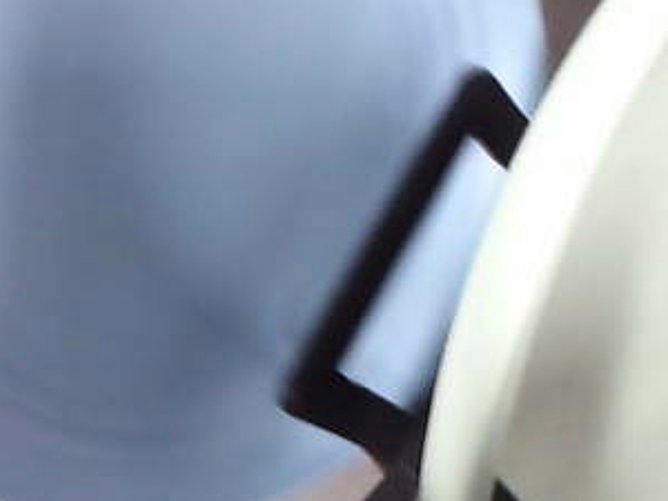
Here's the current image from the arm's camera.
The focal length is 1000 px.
Q1. Distance, the surface at column 246, row 65 to the surface at column 635, row 283 in centimeters?
A1. 15.9cm.

Q2. Compare the depth of the surface at column 185, row 254 and the surface at column 635, row 283. Which is farther?
A2. The surface at column 185, row 254.

Q3. How far back from the lens is the surface at column 143, row 424 in centimeters?
A3. 27.3cm.

Q4. So how far is the surface at column 502, row 72 from the surface at column 310, row 421 in centimeters?
A4. 11.3cm.

Q5. What's the range from the camera to the surface at column 310, row 421 in centimeters?
A5. 27.4cm.

Q6. Taking depth into account, what's the distance between the surface at column 254, row 103 and the surface at column 185, row 254 in centimeters?
A6. 4.5cm.

Q7. Give me the range from the camera to the surface at column 254, row 103. [centimeters]
A7. 27.6cm.

